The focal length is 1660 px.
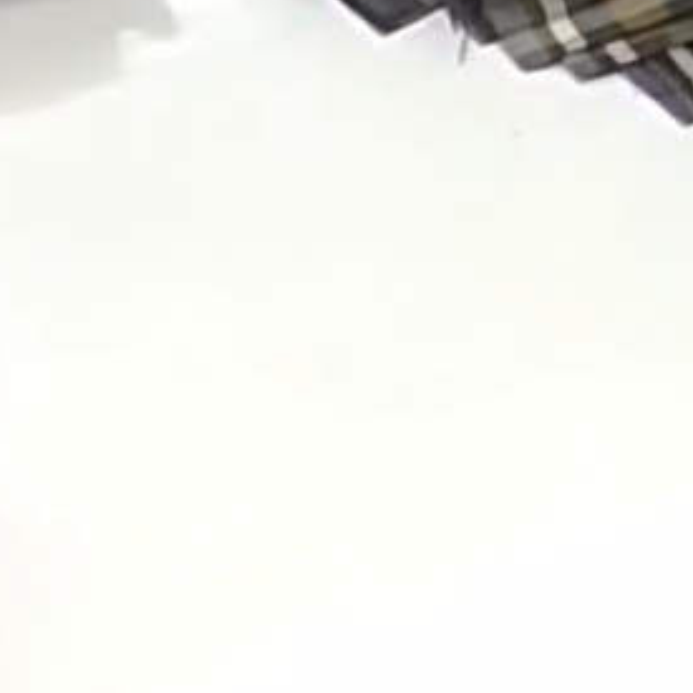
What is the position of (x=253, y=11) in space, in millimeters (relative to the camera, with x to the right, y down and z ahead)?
(-25, -88, 433)

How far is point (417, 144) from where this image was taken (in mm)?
422

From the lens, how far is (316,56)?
16.85 inches

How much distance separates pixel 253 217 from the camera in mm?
417

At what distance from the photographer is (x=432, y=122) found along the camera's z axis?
425 millimetres

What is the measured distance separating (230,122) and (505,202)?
0.238 ft

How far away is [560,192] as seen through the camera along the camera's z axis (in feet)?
1.38

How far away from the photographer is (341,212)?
419 mm

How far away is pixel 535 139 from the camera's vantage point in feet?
1.39

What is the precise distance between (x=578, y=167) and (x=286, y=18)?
8.6 cm

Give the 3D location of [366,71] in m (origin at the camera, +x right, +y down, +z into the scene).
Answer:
(0.005, -0.071, 0.428)

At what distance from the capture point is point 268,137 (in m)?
0.42

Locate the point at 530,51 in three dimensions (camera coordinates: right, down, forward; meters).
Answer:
(0.048, -0.078, 0.432)

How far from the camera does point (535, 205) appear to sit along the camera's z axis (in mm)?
421

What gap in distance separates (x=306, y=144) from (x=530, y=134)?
2.29 inches
